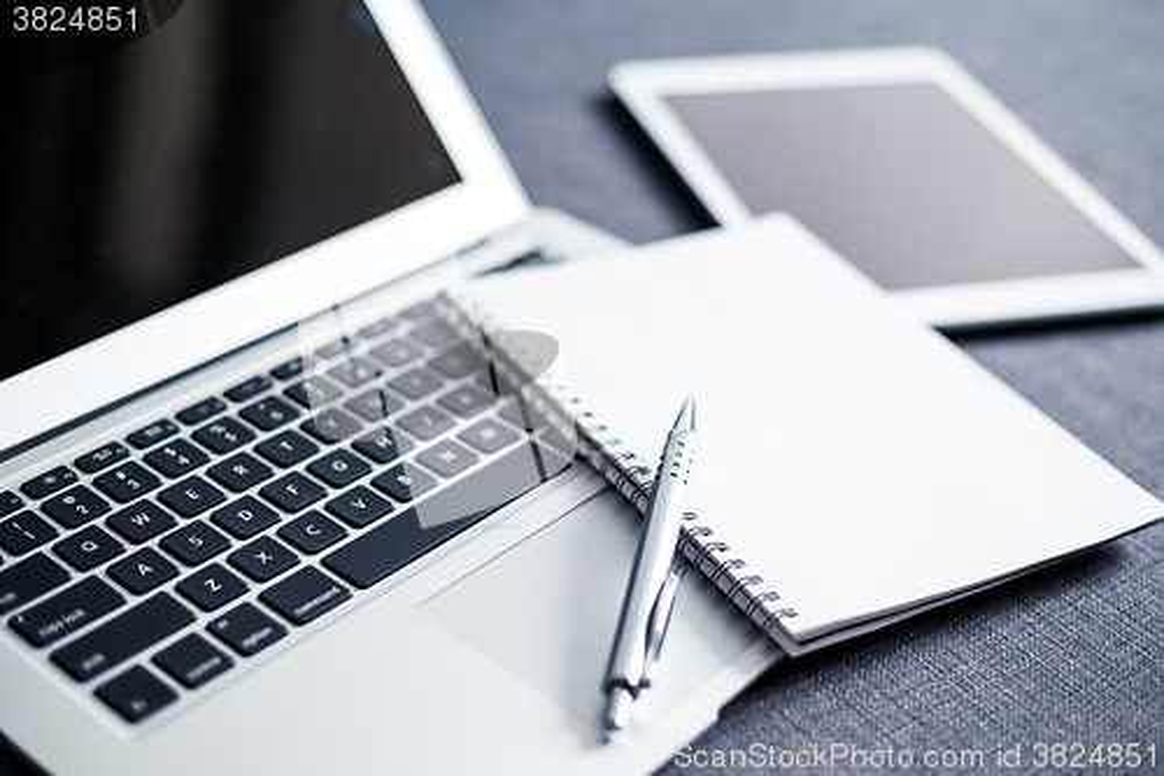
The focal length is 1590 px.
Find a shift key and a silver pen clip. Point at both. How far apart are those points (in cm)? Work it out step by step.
Shift key: pixel (122, 637), depth ≈ 48.1 cm
Silver pen clip: pixel (659, 625), depth ≈ 49.4 cm
Gap in the image plane ≈ 16.3 cm
Depth gap = 49.4 − 48.1 = 1.3 cm
Straight-line distance = √(gap in the image plane² + depth gap²) = √(16.3² + 1.3²) = 16.4 cm
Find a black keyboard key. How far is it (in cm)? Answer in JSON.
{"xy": [443, 516], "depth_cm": 53.8}
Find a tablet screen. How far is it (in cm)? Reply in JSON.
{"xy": [897, 182], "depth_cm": 76.2}
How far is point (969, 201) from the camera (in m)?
0.75
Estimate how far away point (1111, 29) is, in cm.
95.7
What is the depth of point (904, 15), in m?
0.95
